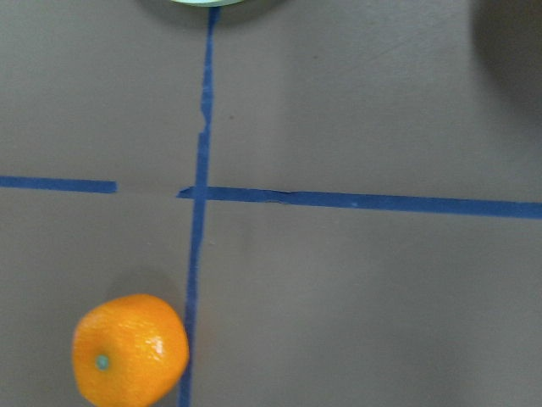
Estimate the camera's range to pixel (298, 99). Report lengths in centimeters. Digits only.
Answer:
28.3
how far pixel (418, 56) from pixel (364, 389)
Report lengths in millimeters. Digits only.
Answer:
225
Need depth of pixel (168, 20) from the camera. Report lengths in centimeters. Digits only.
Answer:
31.4
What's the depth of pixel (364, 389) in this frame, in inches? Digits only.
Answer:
10.2
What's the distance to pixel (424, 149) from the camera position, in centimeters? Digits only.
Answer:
25.9
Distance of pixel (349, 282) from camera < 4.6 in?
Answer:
no
